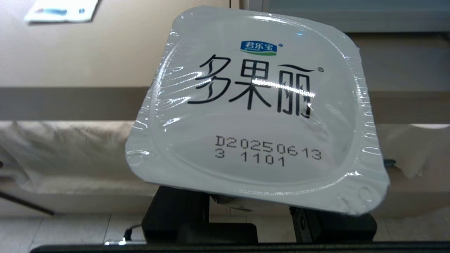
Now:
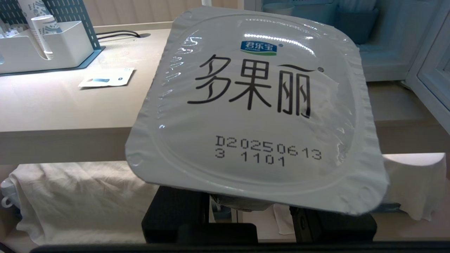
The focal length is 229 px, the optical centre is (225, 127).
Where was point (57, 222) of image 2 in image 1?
[42, 169]
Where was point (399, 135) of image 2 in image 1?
[430, 106]
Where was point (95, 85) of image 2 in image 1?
[48, 19]
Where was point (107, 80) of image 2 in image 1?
[64, 12]
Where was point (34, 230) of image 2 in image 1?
[19, 176]
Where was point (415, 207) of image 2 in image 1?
[410, 166]
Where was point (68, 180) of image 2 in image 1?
[44, 129]
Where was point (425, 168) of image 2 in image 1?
[434, 131]
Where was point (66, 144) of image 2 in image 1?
[19, 104]
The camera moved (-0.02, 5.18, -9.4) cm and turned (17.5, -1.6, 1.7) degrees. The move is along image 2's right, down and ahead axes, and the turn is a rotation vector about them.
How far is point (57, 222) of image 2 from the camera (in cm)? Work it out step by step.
Match in image 1: (42, 169)
Lens distortion: small
Without the rotation = (42, 169) rotated by (-17.5, 1.6, -1.7) degrees = (35, 252)
Parallax in y = 252 - 222 = 30 px
Pixels from centre = 252 - 127 = 125 px
Depth = (focal length × move down - pixels from centre × move ahead) / parallax = (229 × 5.18 - 125 × (-9.4)) / 30 = (1186.22 - (-1175)) / 30 = 2361.22 / 30 = 78.7 cm
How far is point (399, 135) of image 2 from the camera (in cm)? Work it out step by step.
Match in image 1: (430, 106)
Lens distortion: small
Without the rotation = (430, 106) rotated by (-17.5, 1.6, -1.7) degrees = (445, 171)
Parallax in x = 445 - 399 = 46 px
Pixels from centre = 445 - 225 = 220 px
Depth = (focal length × move right - pixels from centre × move ahead) / parallax = (229 × (-0.02) - 220 × (-9.4)) / 46 = (-4.58 - (-2068)) / 46 = 2063.42 / 46 = 44.9 cm
